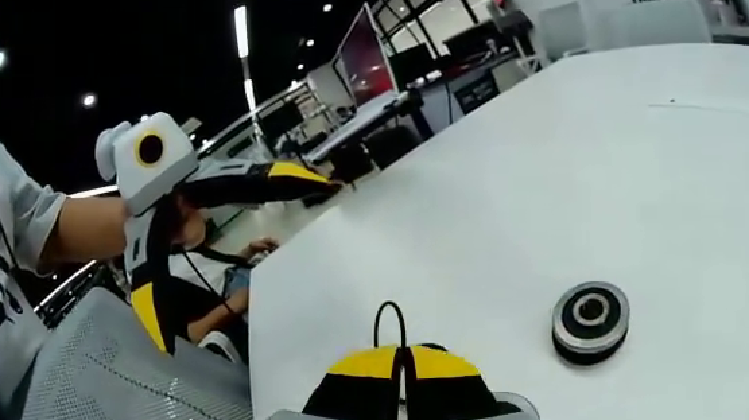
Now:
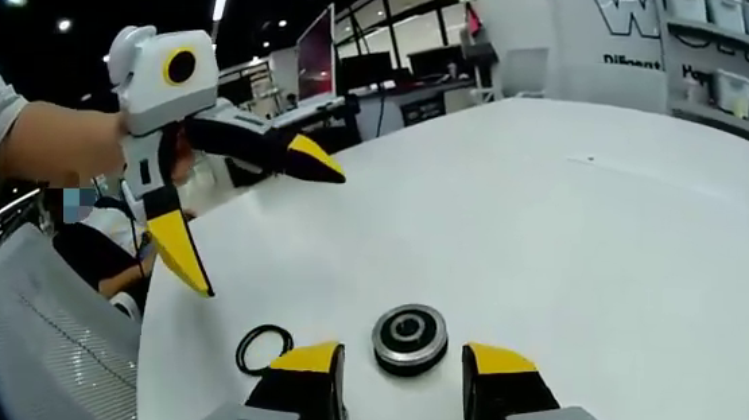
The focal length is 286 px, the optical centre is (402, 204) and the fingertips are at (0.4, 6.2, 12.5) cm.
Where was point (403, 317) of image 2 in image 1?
[584, 297]
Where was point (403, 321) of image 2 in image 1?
[585, 302]
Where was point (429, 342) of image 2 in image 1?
[615, 323]
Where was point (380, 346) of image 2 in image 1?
[564, 334]
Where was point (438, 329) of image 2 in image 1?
[621, 306]
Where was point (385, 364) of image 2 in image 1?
[569, 353]
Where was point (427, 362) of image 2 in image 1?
[613, 346]
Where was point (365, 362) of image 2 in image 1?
[544, 354]
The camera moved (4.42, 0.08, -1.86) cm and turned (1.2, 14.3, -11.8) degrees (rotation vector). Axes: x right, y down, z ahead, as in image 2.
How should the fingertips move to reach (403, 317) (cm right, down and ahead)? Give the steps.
In image 1: (584, 297)
Lens distortion: too large to triangulate
Estimated depth: about 15.4 cm
Right of the camera: about 0.0 cm
Down from the camera: about 6.4 cm
From the fingertips = (right, down, depth) - fingertips = (0.0, 6.4, 15.4) - (0.4, 6.2, 12.5) = (-0.4, 0.2, 2.9) cm
Between the fingers? no
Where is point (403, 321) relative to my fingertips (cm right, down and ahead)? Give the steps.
In image 1: (585, 302)
Lens distortion: too large to triangulate
Estimated depth: about 15.1 cm
Right of the camera: about 0.0 cm
Down from the camera: about 6.5 cm
From the fingertips = (right, down, depth) - fingertips = (0.0, 6.5, 15.1) - (0.4, 6.2, 12.5) = (-0.4, 0.3, 2.6) cm
Between the fingers? no
